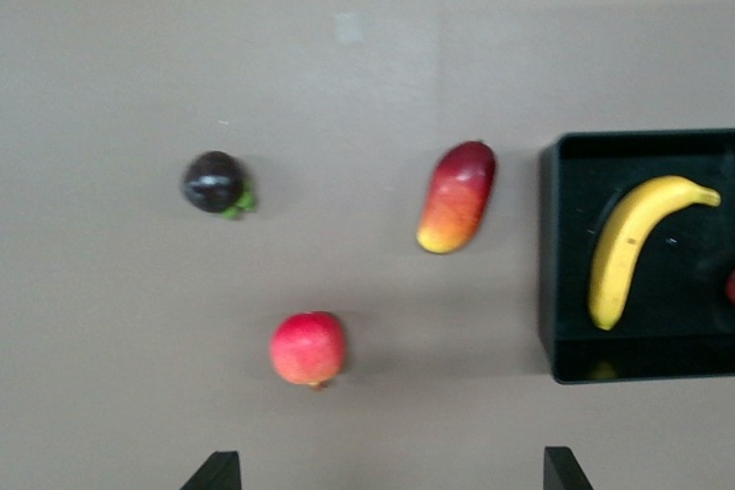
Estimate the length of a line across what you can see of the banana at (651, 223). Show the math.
True size ~ 15.9 cm
Edge pixels: (588, 297), (688, 180)
Size in the image = sqrt((688 - 588)**2 + (297 - 180)**2) = 154 px
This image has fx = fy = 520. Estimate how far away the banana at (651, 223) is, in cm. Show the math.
Distance = focal length * true size / size in the image = 520 * 15.9 / 154 = 53.7 cm
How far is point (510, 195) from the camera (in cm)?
56.2
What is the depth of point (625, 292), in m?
0.552
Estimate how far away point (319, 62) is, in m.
0.526
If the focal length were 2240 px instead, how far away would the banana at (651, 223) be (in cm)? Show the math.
Distance = focal length * true size / size in the image = 2240 * 15.9 / 154 = 231.3 cm
